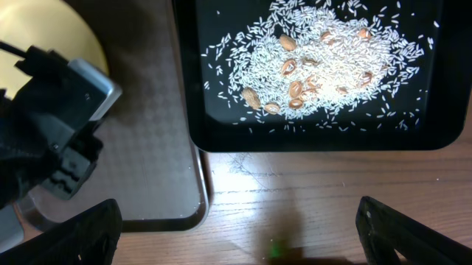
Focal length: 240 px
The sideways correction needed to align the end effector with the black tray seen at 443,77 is 21.3 cm right.
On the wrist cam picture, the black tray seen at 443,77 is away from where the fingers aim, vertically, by 2.1 cm up.
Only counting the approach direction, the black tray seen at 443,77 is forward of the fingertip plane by 17.3 cm.
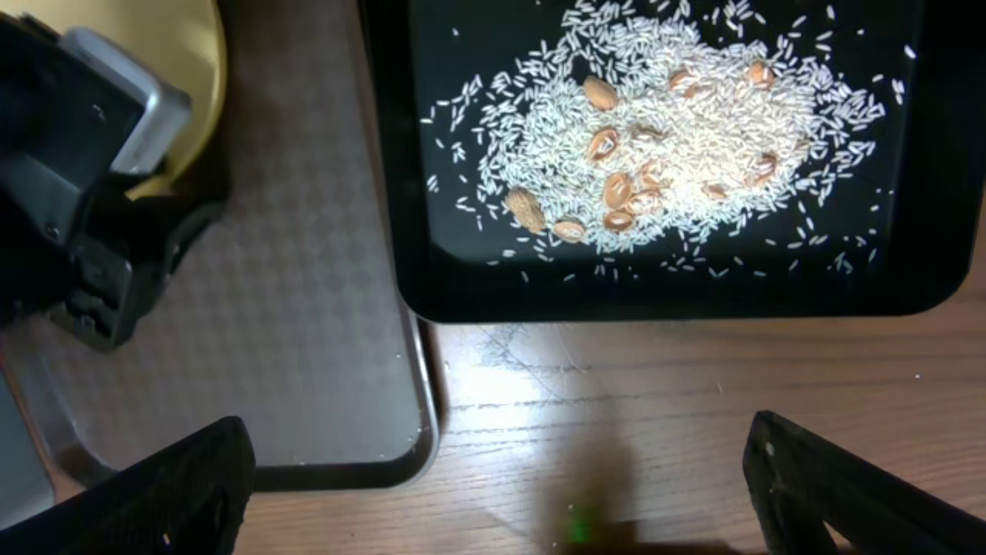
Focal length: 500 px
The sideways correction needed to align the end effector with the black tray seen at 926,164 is 21.4 cm right.
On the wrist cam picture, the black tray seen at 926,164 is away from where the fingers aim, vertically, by 2.0 cm up.
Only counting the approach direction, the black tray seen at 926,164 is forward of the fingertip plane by 17.3 cm.
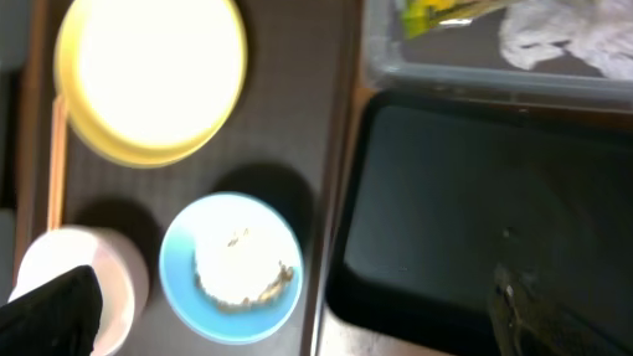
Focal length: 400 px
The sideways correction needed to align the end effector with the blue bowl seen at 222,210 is 5.7 cm left.
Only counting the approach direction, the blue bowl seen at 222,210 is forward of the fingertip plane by 22.7 cm.
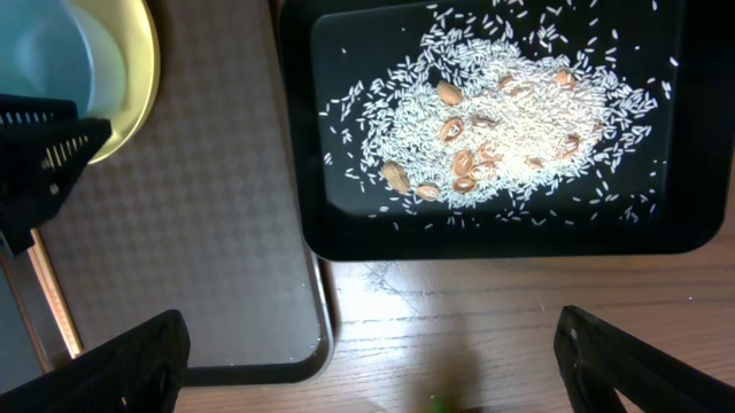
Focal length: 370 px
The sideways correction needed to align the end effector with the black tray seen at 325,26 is 3.0 cm left.
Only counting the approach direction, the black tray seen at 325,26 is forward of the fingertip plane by 22.9 cm.
